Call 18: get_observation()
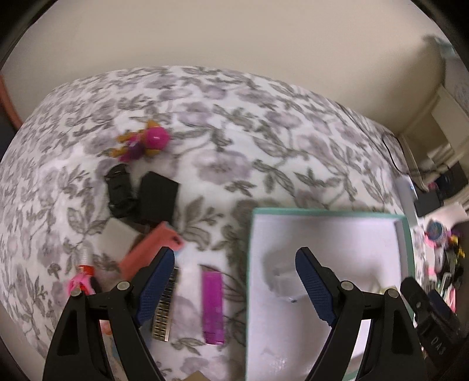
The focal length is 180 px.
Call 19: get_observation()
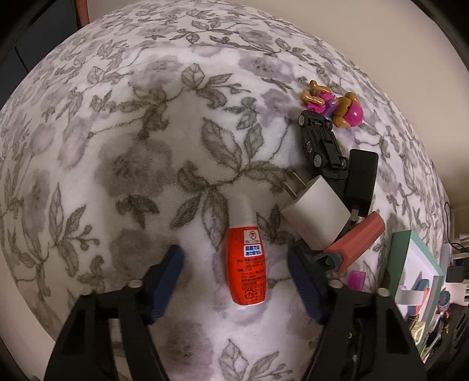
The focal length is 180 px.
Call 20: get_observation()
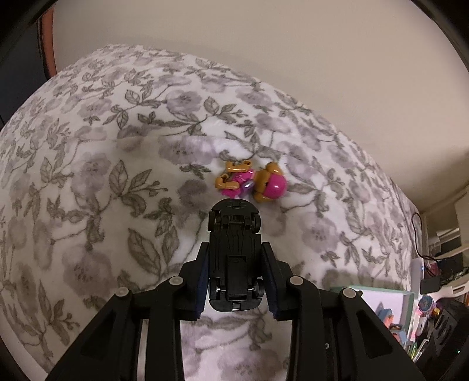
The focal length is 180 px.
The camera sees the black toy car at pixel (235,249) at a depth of eleven centimetres.
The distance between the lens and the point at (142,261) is sixteen centimetres.
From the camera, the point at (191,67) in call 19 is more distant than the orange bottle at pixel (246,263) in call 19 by five centimetres.
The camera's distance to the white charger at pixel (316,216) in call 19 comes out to twelve centimetres.
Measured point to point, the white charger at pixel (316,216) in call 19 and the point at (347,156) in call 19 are eleven centimetres apart.
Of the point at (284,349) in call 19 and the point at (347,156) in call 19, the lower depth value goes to the point at (284,349) in call 19.
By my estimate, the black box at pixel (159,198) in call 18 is seventeen centimetres from the camera.
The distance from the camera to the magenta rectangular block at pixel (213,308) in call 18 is sixteen centimetres.
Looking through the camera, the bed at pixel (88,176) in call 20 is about seventeen centimetres away.
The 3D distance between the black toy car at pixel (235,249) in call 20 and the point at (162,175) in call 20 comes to fourteen centimetres.
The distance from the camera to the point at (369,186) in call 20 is thirty-one centimetres.
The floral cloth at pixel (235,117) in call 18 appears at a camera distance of twenty-seven centimetres.
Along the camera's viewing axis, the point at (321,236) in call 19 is twelve centimetres out.
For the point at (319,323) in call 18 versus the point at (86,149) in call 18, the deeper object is the point at (86,149) in call 18.
